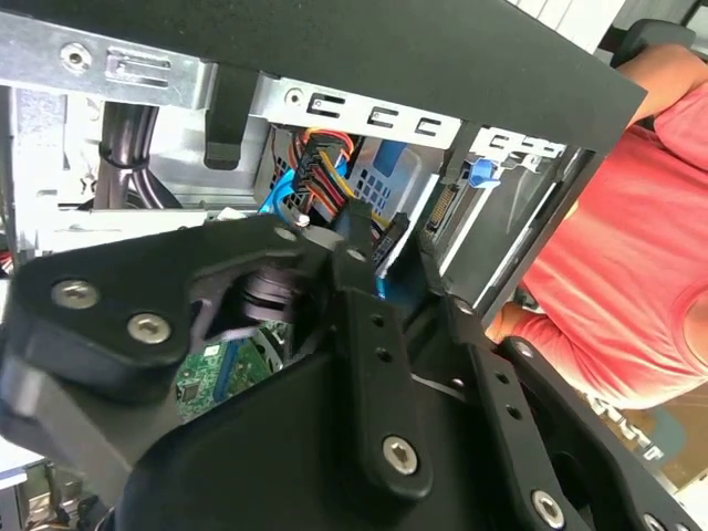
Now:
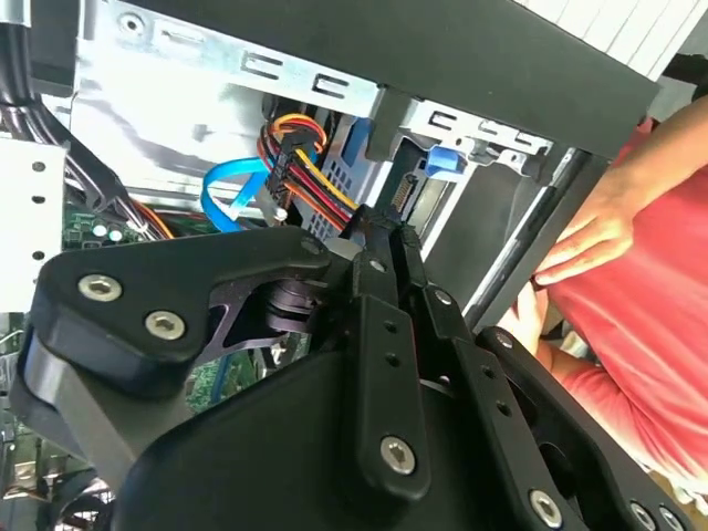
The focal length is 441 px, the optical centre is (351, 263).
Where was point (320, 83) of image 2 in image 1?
[420, 126]
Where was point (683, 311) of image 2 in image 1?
[612, 257]
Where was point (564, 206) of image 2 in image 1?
[569, 197]
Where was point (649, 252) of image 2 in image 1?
[582, 208]
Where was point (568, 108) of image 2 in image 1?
[586, 120]
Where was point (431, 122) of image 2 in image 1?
[491, 144]
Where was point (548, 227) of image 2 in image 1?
[555, 216]
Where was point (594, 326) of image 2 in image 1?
[537, 278]
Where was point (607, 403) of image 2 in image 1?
[553, 343]
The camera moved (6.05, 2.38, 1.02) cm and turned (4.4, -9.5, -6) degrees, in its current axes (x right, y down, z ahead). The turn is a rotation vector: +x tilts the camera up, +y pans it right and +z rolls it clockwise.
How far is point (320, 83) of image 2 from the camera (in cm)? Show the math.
Match in image 1: (420, 126)
Lens distortion: small
Without the rotation = (420, 126) rotated by (-4.4, 9.5, 6) degrees = (508, 169)
Shift in x = 508 - 320 = 188 px
Pixels from centre = 508 - 351 = 157 px
Depth = (focal length * move right - pixels from centre * move ahead) / shift = (441 * 6.05 - 157 * 1.02) / 188 = (2668.05 - 160.14) / 188 = 2507.91 / 188 = 13.3 cm
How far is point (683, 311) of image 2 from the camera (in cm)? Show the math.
Match in image 1: (612, 257)
Lens distortion: small
Without the rotation = (612, 257) rotated by (-4.4, 9.5, 6) degrees = (721, 327)
Shift in x = 721 - 683 = 38 px
Pixels from centre = 721 - 351 = 370 px
Depth = (focal length * move right - pixels from centre * move ahead) / shift = (441 * 6.05 - 370 * 1.02) / 38 = (2668.05 - 377.4) / 38 = 2290.65 / 38 = 60.3 cm
